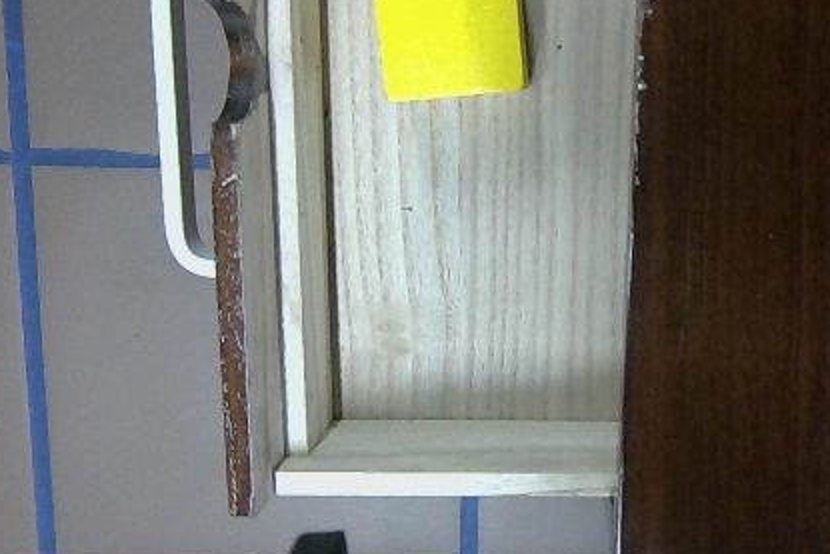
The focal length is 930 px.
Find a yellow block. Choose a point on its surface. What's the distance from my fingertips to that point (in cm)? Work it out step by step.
Where the fingertips would meet: pixel (625, 548), depth ≈ 16.0 cm
Yellow block: pixel (449, 7), depth ≈ 32.0 cm
Ahead = object depth - fingertip depth = 32.0 - 16.0 = 16.0 cm
Right of the fingertips ≈ -4.8 cm
Down from the fingertips ≈ -12.9 cm
Total distance = sqrt(ahead^2 + right^2 + down^2) = sqrt(16.0^2 + (-4.8)^2 + (-12.9)^2) = 21.1 cm
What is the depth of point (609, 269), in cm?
38.5
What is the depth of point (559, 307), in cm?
38.8
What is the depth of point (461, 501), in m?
0.533
